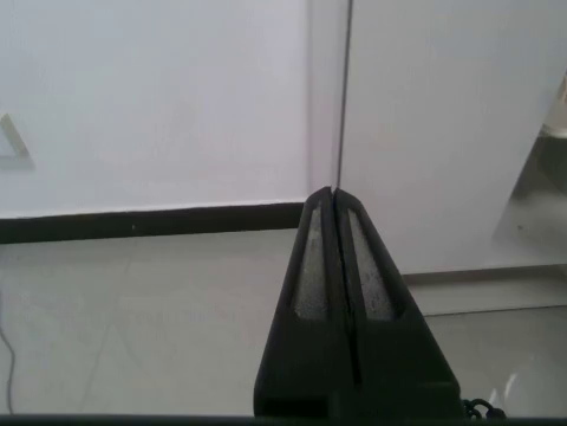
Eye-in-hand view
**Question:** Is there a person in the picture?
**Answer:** No, nobody is in view.

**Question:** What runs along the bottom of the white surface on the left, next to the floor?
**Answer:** A dark baseboard strip.

**Question:** Depth to the pale floor near (102, 320), please. Reply in plain English.
**Answer:** From where the picture was taken, the pale floor near (102, 320) is about 770 millimetres away.

**Question:** what depth is the point near (137, 96) at
Reply in plain English.
**Answer:** The photo places the point near (137, 96) at a depth of 716 millimetres.

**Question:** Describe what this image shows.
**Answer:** A closed black gripper with grey pads points toward plain white upright surfaces above a pale, shiny floor.

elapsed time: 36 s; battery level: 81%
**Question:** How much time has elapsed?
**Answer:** The elapsed time is 36 seconds.

**Question:** Distance between the point at (113, 339) and the point near (137, 96) please
Reply in plain English.
**Answer:** Measured in 3D, the distance from the point at (113, 339) to the point near (137, 96) is 459 millimetres.

